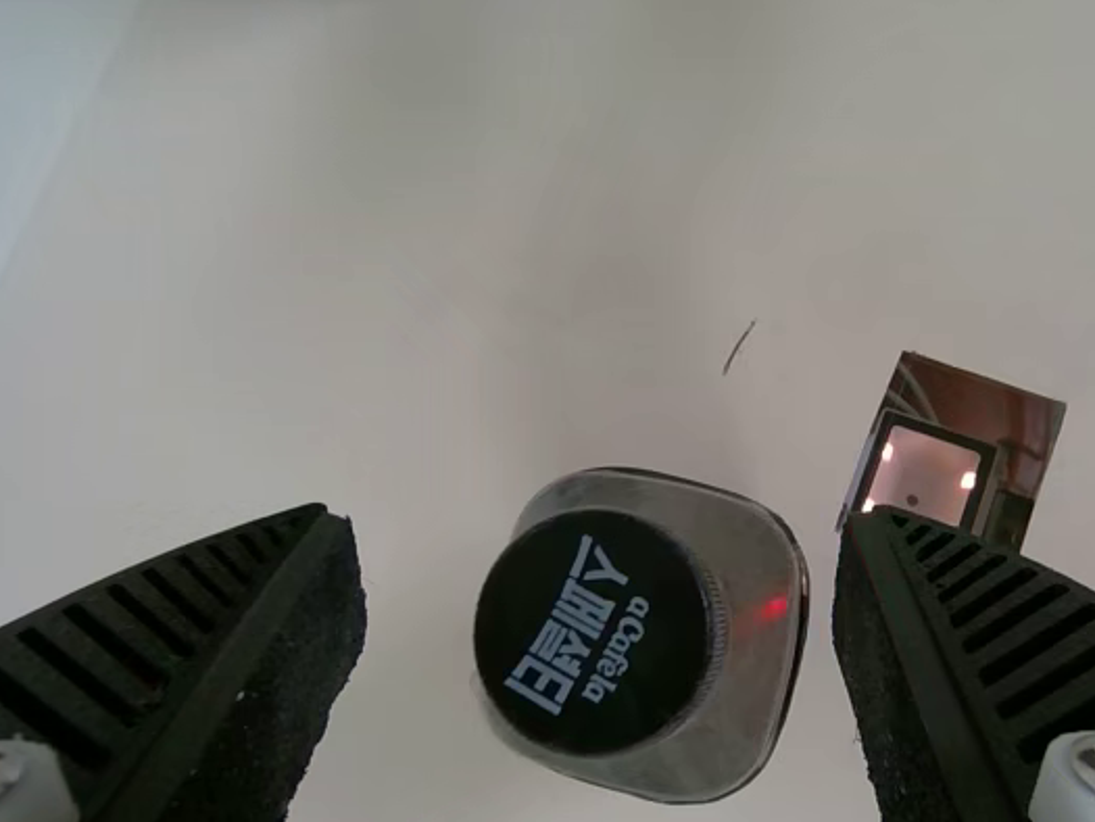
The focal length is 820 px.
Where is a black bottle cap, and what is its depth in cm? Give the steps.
Location: (595, 635)
Edge pixels: (476, 633), (718, 633)
Size in the image = 718 − 476 = 242 px
Real size ≈ 3.8 cm
Depth = focal length × real size / size in the image = 820 × 3.8 / 242 = 12.9 cm
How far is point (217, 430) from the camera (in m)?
0.33
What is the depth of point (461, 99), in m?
0.34
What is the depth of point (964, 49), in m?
0.31
